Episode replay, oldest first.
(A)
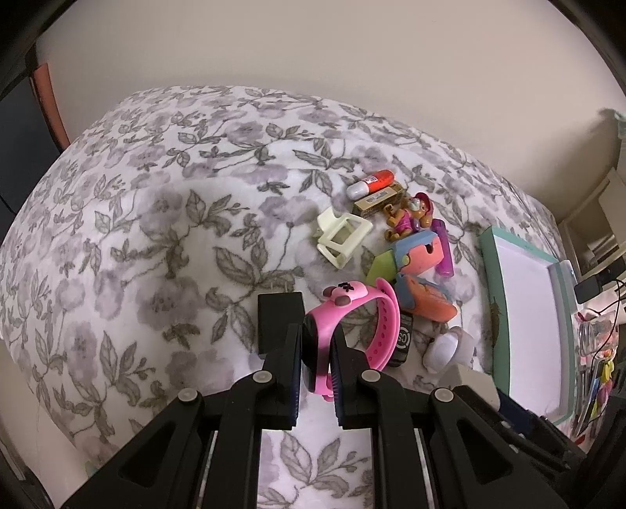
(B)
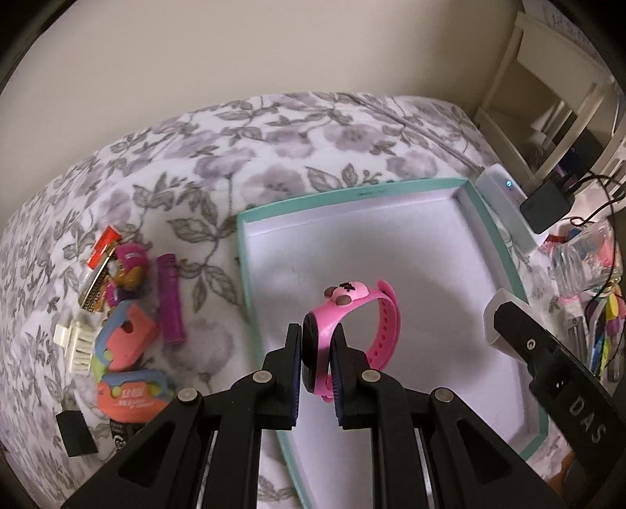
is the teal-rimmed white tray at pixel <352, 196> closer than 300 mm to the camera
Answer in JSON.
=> {"value": true}
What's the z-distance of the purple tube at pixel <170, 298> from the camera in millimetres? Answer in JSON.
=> {"value_mm": 174}
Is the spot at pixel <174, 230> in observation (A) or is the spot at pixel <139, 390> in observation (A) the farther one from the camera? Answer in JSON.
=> {"value": "spot at pixel <174, 230> in observation (A)"}
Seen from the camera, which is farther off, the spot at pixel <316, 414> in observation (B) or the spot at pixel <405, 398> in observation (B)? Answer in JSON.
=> {"value": "spot at pixel <316, 414> in observation (B)"}
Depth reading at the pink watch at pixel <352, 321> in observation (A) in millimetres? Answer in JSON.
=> {"value_mm": 218}
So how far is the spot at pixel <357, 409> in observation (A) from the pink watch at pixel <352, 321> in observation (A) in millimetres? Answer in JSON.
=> {"value_mm": 155}
